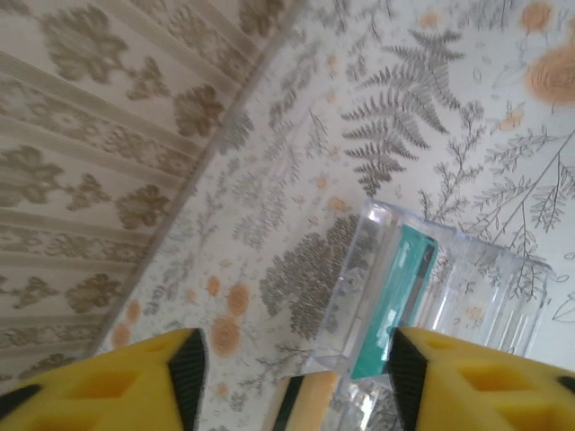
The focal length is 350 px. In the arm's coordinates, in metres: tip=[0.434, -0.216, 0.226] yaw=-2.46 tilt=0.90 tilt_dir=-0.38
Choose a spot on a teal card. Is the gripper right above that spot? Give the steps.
Teal card: at (395, 296)
Spot straight below the gripper: (441, 330)
Offset right in the picture ≈ -0.009 m
Offset up in the picture ≈ 0.020 m
Picture right, in the arm's axes = (cos(yaw), sin(yaw)) = (cos(-2.46), sin(-2.46)) = (-0.777, -0.630)
Picture up, in the arm's axes = (-sin(yaw), cos(yaw)) = (0.630, -0.777)
Move = offset right * picture right + offset up * picture up = -0.009 * (-0.777, -0.630) + 0.020 * (0.630, -0.777) = (0.020, -0.010) m
New position = tip + move = (0.434, -0.216) + (0.020, -0.010) = (0.454, -0.226) m
Length of the move = sqrt(0.020^2 + (-0.010)^2) = 0.022 m
Lined up (within 0.02 m)? 0.022 >= 0.02, so no
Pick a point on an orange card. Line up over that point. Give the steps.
Orange card: at (310, 404)
Spot straight below the gripper: (441, 330)
Offset right in the picture ≈ -0.063 m
Offset up in the picture ≈ -0.041 m
Picture right, in the arm's axes = (cos(yaw), sin(yaw)) = (cos(-2.46), sin(-2.46)) = (-0.777, -0.630)
Picture up, in the arm's axes = (-sin(yaw), cos(yaw)) = (0.630, -0.777)
Move = offset right * picture right + offset up * picture up = -0.063 * (-0.777, -0.630) + (-0.041) * (0.630, -0.777) = (0.023, 0.072) m
New position = tip + move = (0.434, -0.216) + (0.023, 0.072) = (0.457, -0.144) m
Length of the move = sqrt(0.023^2 + 0.072^2) = 0.076 m
Already lined up (within 0.02 m)? 0.076 >= 0.02, so no
